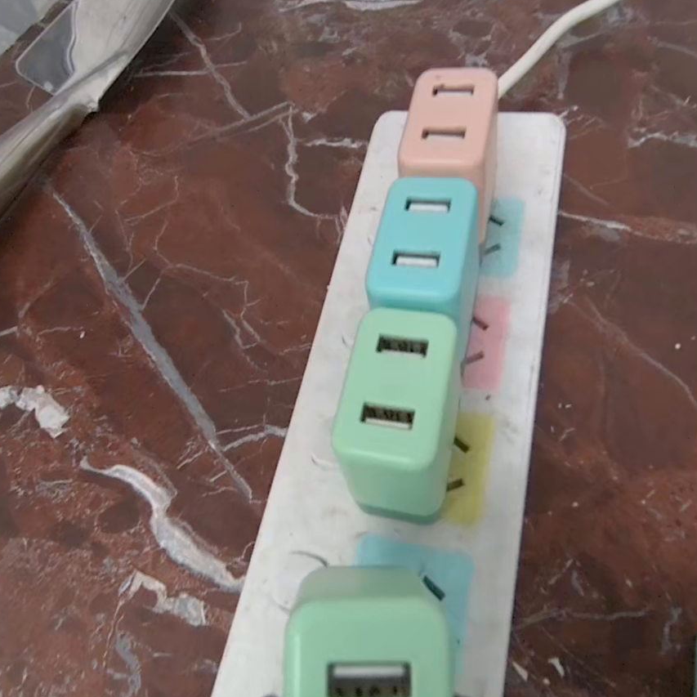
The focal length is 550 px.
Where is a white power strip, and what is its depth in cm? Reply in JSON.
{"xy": [318, 530], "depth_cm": 16.9}
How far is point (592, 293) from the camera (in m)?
0.219
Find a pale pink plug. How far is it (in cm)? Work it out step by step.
Pixel: (449, 135)
Edge pixels: (399, 150), (495, 154)
Span in pixels = √((495 − 399)² + (154 − 150)²) = 96 px
Actual span ≈ 2.8 cm
Depth = focal length × actual span ÷ span in pixels = 550 × 2.8 ÷ 96 = 16.0 cm
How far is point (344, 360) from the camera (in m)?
0.191
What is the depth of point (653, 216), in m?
0.229
